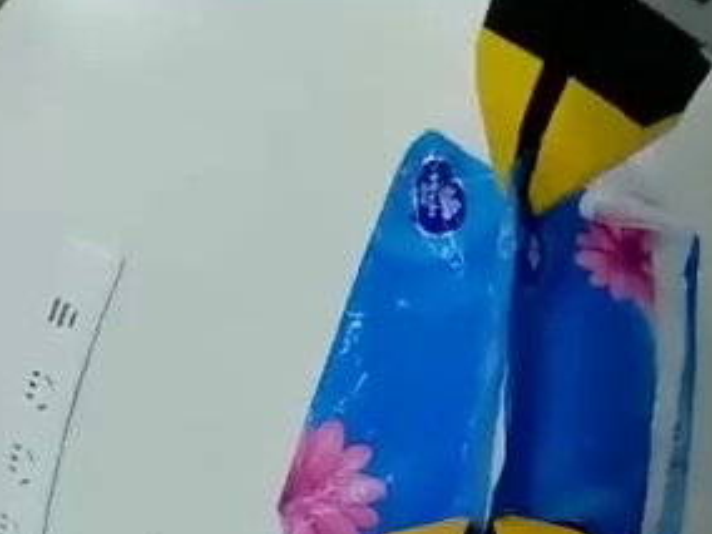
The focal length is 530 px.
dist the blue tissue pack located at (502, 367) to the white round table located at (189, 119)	22 cm
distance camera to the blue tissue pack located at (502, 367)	13 cm
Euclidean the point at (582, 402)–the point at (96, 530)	21 cm
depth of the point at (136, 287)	24 cm
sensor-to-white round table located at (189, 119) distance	28 cm
